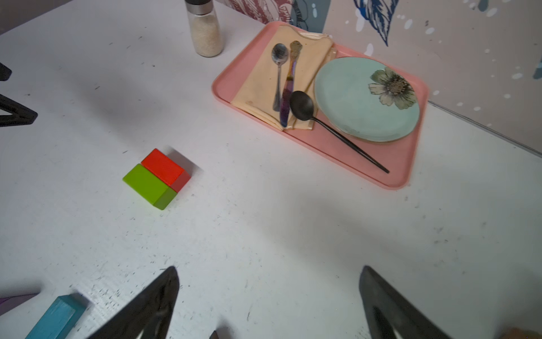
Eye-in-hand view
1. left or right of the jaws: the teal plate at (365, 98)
right
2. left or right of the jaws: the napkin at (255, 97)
left
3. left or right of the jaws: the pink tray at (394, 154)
right
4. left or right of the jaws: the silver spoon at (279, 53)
right
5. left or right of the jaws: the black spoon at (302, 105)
right
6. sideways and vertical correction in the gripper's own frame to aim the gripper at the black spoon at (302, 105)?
2.2 inches to the right, then 1.1 inches up
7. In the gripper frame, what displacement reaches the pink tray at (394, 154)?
8.5 inches to the right, then 1.6 inches down, then 9.7 inches forward
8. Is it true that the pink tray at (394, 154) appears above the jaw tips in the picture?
yes
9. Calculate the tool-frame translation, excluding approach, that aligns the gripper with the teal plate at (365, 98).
7.3 inches to the right, then 1.4 inches up
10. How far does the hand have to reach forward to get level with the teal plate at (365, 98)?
around 13.1 inches
